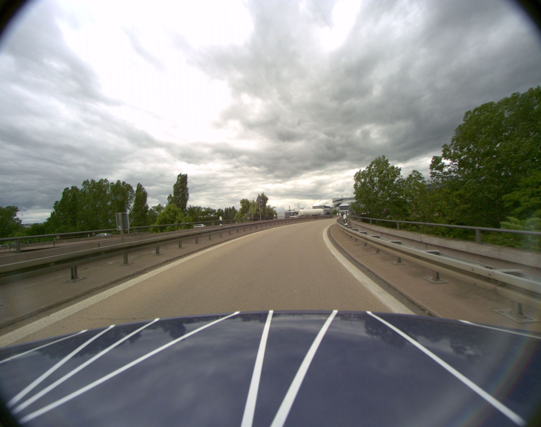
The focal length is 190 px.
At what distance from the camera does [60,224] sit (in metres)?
70.4

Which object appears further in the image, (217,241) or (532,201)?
(532,201)

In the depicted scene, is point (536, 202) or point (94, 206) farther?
point (94, 206)

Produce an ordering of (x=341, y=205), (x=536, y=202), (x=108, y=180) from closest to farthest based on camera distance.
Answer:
(x=536, y=202)
(x=341, y=205)
(x=108, y=180)

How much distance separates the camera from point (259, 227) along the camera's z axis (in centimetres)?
2107

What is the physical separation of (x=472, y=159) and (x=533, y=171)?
414 inches

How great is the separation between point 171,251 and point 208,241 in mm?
2712

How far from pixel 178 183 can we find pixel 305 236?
49.9m

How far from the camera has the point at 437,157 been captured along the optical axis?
33.9m

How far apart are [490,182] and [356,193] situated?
17.9 meters

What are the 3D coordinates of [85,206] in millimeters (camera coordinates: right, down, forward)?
(-62223, -2969, 63570)

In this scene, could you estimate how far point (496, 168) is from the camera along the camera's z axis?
86.5 feet

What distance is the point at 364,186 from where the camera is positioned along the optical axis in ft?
123

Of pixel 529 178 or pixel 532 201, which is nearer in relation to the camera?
pixel 532 201

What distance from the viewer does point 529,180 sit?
67.4ft

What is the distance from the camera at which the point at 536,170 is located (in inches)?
864

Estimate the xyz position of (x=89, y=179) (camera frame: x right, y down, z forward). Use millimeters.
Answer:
(-66137, -13143, 69029)

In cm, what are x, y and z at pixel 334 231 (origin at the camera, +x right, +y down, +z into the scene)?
(462, 120, 1396)

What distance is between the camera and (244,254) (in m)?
7.88

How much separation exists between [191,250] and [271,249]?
350 cm

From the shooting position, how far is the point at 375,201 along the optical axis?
35.4 metres

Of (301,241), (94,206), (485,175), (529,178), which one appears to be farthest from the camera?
(94,206)

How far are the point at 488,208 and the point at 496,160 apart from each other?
30.2ft
